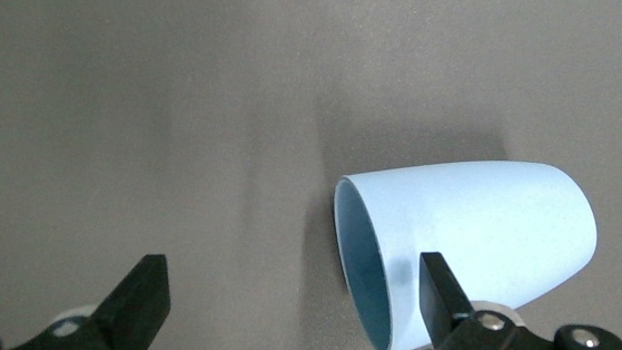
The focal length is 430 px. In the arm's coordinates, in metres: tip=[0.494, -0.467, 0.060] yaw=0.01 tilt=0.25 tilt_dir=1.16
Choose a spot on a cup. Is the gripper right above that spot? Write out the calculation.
Cup: pixel (511, 225)
Going straight down, the gripper lands at: (291, 251)
Error right in the picture: about 0.087 m
Error up in the picture: about 0.018 m
Picture right, in the arm's axes = (cos(yaw), sin(yaw)) = (cos(0.01), sin(0.01)) = (1.000, 0.010)
Picture up, in the arm's axes = (-sin(yaw), cos(yaw)) = (-0.010, 1.000)
Move = error right * picture right + error up * picture up = 0.087 * (1.000, 0.010) + 0.018 * (-0.010, 1.000) = (0.087, 0.019) m
Target = tip + move = (0.494, -0.467) + (0.087, 0.019) = (0.581, -0.448) m
Length of the move = sqrt(0.087^2 + 0.019^2) = 0.089 m
Lined up (within 0.02 m)? 0.089 >= 0.02, so no
